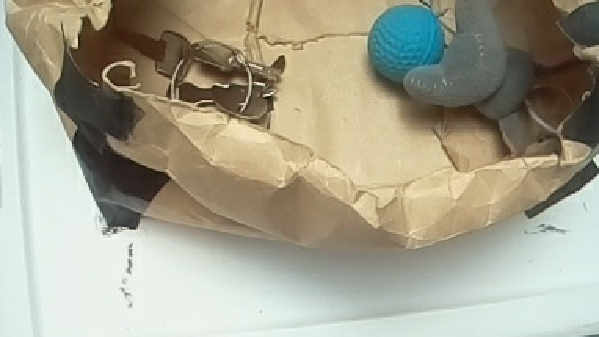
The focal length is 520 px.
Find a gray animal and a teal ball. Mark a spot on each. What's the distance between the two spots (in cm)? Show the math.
Gray animal: at (471, 63), depth ≈ 25.7 cm
Teal ball: at (406, 39), depth ≈ 26.9 cm
Offset in the image plane ≈ 3.4 cm
Depth offset = 26.9 − 25.7 = 1.2 cm
Distance = √(offset in the image plane² + depth offset²) = √(3.4² + 1.2²) = 3.6 cm
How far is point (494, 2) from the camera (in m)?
0.30
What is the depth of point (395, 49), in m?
0.27
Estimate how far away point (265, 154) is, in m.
0.18
